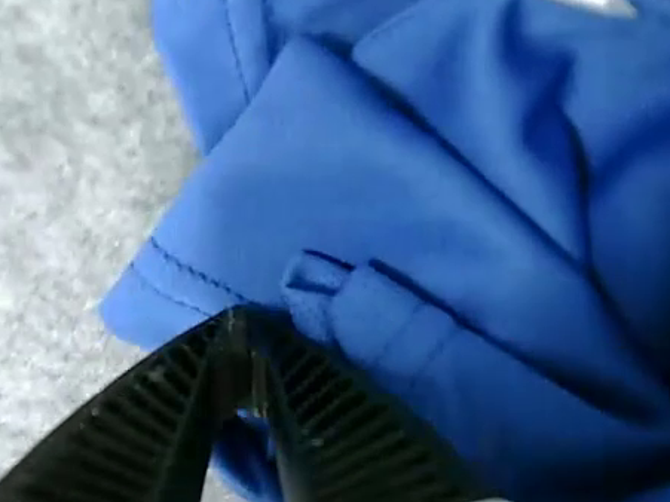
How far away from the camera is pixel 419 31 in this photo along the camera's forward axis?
105 mm

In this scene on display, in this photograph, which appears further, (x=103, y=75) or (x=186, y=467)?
(x=103, y=75)

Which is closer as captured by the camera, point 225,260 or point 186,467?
point 186,467

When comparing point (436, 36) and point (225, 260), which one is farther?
point (225, 260)

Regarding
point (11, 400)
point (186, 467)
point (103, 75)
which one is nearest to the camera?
point (186, 467)

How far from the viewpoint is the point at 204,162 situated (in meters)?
0.12

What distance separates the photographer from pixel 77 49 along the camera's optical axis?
0.12 metres

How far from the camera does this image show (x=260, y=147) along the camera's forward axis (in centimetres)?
11.5

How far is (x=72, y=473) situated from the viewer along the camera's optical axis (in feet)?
0.29

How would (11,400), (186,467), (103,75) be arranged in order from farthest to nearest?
(11,400) > (103,75) > (186,467)

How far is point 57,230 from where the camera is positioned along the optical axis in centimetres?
14.0

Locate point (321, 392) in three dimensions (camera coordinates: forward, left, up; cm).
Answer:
(10.7, 0.2, -2.2)

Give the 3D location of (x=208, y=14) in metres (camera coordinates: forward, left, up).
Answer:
(0.104, 0.020, 0.037)

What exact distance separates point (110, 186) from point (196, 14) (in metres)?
0.04

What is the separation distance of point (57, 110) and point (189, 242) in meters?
0.04

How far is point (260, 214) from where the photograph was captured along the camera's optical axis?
4.79 inches

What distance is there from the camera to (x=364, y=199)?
118 millimetres

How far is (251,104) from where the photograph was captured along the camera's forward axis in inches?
4.39

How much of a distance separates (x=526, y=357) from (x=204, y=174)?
0.213 feet

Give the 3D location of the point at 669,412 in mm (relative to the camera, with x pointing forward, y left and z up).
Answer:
(123, -57, -27)

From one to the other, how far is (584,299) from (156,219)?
8.3 cm

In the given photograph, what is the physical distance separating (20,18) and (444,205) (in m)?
0.08
